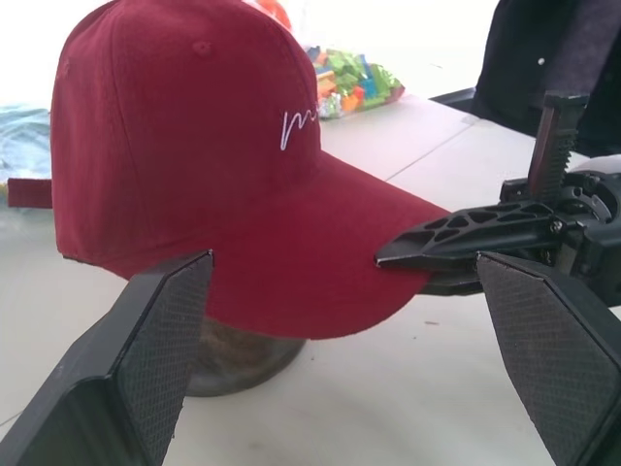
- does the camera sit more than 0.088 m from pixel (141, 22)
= yep
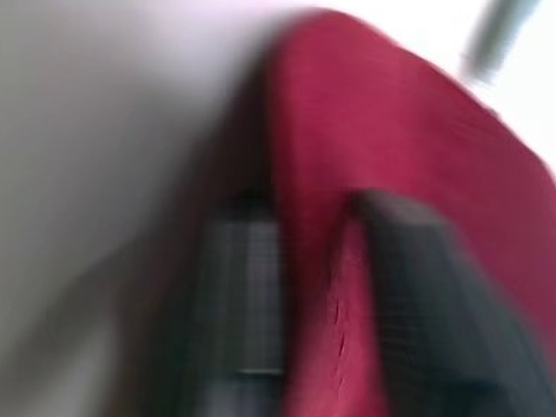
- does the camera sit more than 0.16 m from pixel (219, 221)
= nope
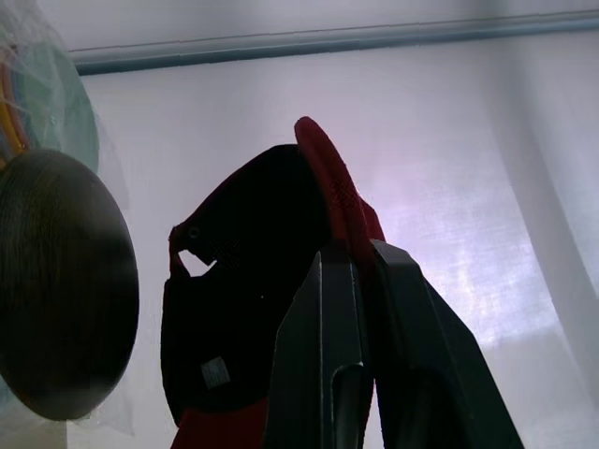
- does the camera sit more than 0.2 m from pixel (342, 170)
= nope
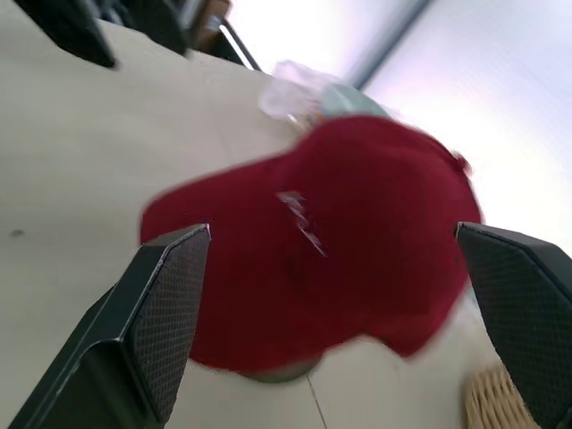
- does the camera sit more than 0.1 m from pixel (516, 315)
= nope
